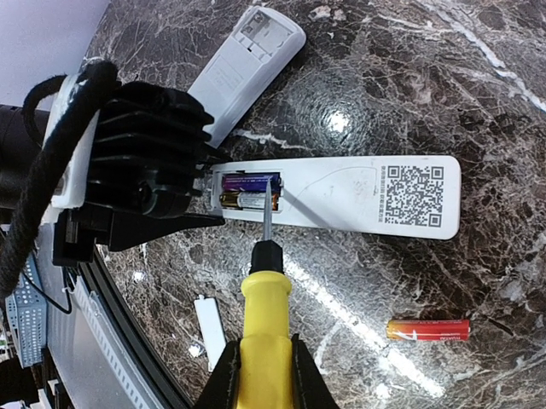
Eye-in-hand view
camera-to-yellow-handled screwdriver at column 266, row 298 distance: 0.096 m.
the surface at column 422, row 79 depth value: 0.132 m.
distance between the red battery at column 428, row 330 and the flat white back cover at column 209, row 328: 0.158 m.
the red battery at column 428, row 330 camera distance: 0.118 m.
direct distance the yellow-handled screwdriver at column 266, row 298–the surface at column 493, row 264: 0.111 m.
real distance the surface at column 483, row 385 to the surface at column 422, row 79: 0.168 m.
